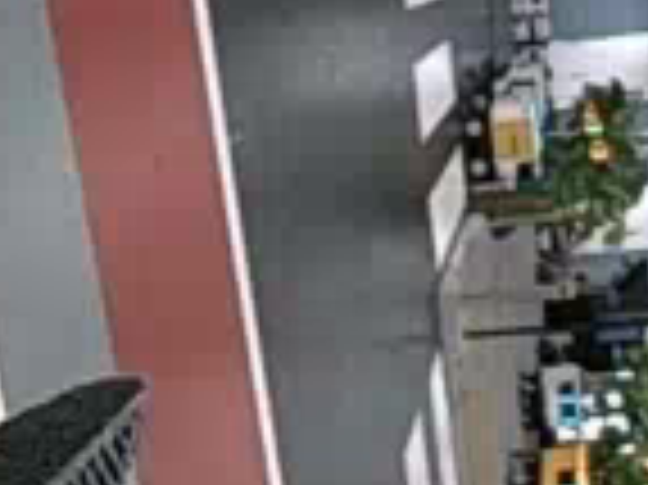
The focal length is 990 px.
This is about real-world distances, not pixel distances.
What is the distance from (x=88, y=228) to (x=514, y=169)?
6.88m

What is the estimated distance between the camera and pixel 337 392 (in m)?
4.38

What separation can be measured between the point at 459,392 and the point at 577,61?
5.73 m

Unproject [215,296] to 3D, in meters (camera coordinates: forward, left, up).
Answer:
(3.128, 0.308, -0.156)

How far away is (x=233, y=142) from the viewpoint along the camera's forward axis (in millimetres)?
3342

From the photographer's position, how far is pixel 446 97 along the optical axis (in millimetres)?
8158

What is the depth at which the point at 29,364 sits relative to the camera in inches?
84.46

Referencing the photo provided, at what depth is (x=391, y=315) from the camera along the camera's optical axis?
5.56 m

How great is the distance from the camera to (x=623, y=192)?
9153 mm

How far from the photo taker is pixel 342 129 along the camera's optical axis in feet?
15.69

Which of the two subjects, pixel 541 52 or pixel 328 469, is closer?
pixel 328 469

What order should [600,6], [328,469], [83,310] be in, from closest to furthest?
1. [83,310]
2. [328,469]
3. [600,6]

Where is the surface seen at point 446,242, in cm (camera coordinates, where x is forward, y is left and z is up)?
(765.7, -96.0, 0.0)

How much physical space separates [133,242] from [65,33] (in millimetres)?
556

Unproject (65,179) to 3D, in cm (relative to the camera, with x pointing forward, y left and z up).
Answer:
(231.0, 54.8, 14.7)

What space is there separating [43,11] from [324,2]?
2.46 meters

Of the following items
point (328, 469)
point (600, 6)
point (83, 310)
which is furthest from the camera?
point (600, 6)

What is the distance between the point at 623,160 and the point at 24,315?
26.369 feet

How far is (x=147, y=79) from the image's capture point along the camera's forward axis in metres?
2.74

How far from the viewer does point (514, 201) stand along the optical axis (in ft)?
28.89

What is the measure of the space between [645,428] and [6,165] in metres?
10.49
